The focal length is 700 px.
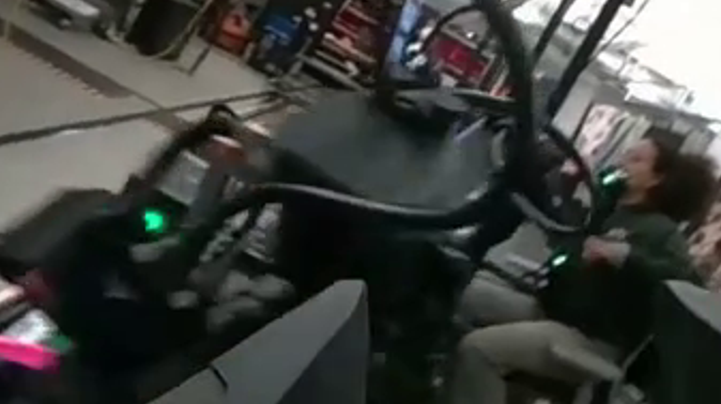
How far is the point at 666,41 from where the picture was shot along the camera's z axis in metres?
4.532

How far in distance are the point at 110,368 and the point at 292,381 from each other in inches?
8.19

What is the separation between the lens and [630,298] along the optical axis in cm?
188.1

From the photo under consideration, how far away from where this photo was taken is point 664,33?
4.551m

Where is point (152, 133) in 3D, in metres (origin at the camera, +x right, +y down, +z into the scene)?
(-1.253, -0.423, 4.472)

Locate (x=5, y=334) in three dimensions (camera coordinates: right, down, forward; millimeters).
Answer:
(-324, 122, 689)

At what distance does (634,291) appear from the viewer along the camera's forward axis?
1.869 m

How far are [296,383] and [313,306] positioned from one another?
0.025 metres

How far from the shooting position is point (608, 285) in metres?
1.885

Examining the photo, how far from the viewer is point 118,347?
0.259 meters

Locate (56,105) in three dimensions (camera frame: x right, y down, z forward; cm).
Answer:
(-167.8, -54.2, 413.7)

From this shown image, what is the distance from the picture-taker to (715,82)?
450.7 cm

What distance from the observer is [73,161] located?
355.8cm

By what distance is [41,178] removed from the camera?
3230 mm

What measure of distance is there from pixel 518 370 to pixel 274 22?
4076 millimetres
